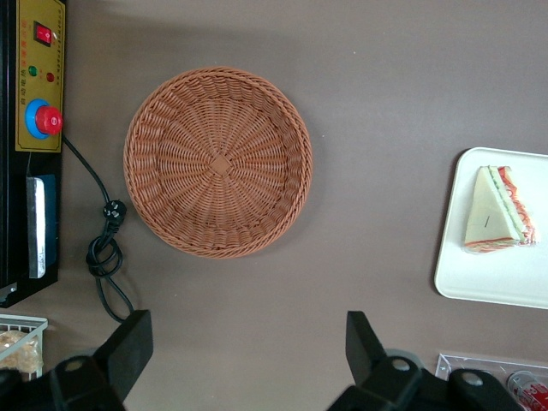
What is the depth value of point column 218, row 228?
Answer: 563 millimetres
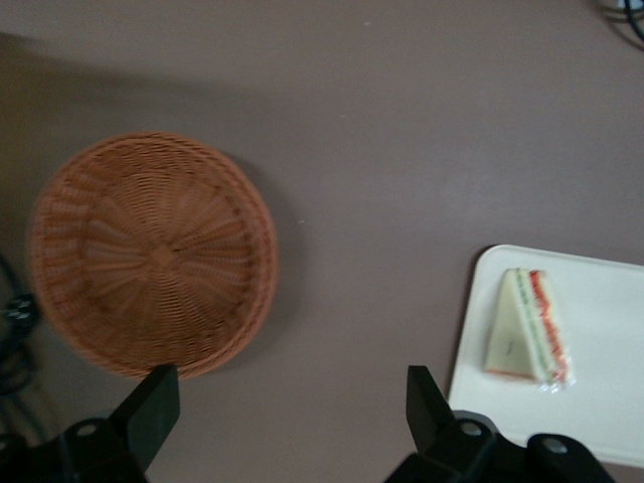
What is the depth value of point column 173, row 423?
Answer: 143 millimetres
